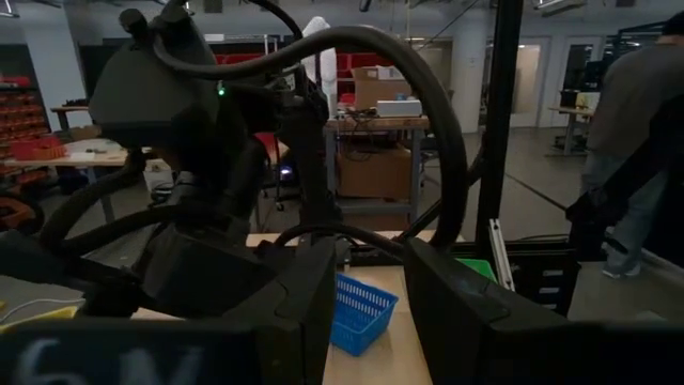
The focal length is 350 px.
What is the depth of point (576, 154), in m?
5.399
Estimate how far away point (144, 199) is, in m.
3.808
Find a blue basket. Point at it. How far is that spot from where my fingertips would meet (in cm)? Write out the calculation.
Where the fingertips would meet: pixel (376, 256), depth ~ 11.0 cm
Blue basket: pixel (364, 304), depth ~ 61.1 cm
Forward = object depth - fingertip depth = 61.1 - 11.0 = 50.1 cm
Right of the fingertips ~ 2.7 cm
Down from the fingertips ~ 17.2 cm
Straight-line distance = sqrt(forward**2 + right**2 + down**2) = sqrt(50.1**2 + 2.7**2 + 17.2**2) = 53.0 cm
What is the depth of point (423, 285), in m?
0.089
